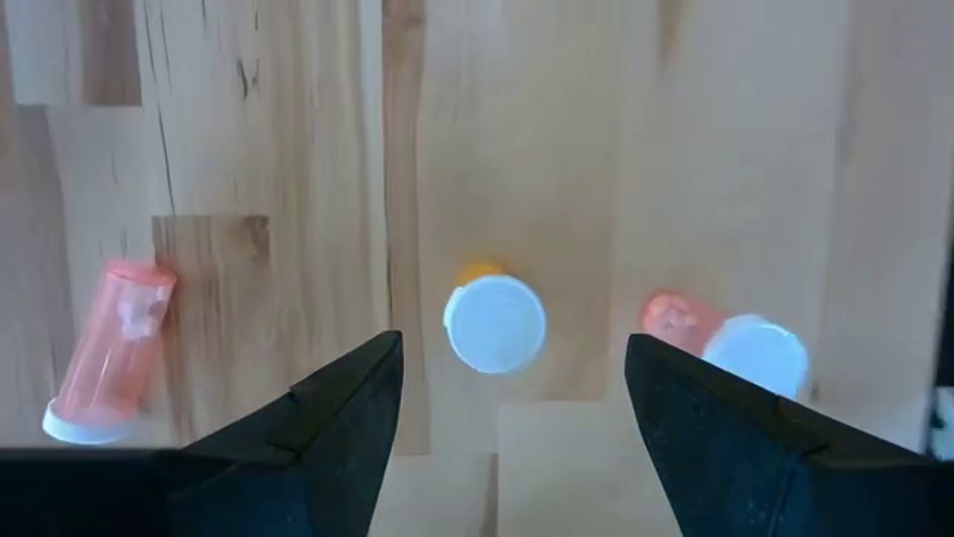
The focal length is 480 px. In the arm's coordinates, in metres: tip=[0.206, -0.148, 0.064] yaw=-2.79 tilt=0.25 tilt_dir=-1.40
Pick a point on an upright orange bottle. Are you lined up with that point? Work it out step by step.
Upright orange bottle: pixel (495, 322)
Spot straight below the gripper: (513, 331)
Gap right in the picture ~ -0.005 m
Gap up in the picture ~ 0.003 m
Picture right, in the arm's axes = (cos(yaw), sin(yaw)) = (cos(-2.79), sin(-2.79)) = (-0.939, -0.344)
Picture up, in the arm's axes = (-sin(yaw), cos(yaw)) = (0.344, -0.939)
Move = gap right * picture right + gap up * picture up = -0.005 * (-0.939, -0.344) + 0.003 * (0.344, -0.939) = (0.006, -0.001) m
Target = tip + move = (0.206, -0.148) + (0.006, -0.001) = (0.212, -0.149) m
Distance to move = sqrt(0.006**2 + (-0.001)**2) = 0.006 m
Lined up (within 0.02 m)? 0.006 < 0.02, so yes
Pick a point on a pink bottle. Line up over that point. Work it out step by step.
Pink bottle: pixel (111, 351)
Spot straight below the gripper: (513, 331)
Gap right in the picture ~ -0.147 m
Gap up in the picture ~ -0.017 m
Picture right, in the arm's axes = (cos(yaw), sin(yaw)) = (cos(-2.79), sin(-2.79)) = (-0.939, -0.344)
Picture up, in the arm's axes = (-sin(yaw), cos(yaw)) = (0.344, -0.939)
Move = gap right * picture right + gap up * picture up = -0.147 * (-0.939, -0.344) + (-0.017) * (0.344, -0.939) = (0.132, 0.067) m
Target = tip + move = (0.206, -0.148) + (0.132, 0.067) = (0.338, -0.081) m
Distance to move = sqrt(0.132**2 + 0.067**2) = 0.148 m
Lined up already (within 0.02 m)? 0.148 >= 0.02, so no
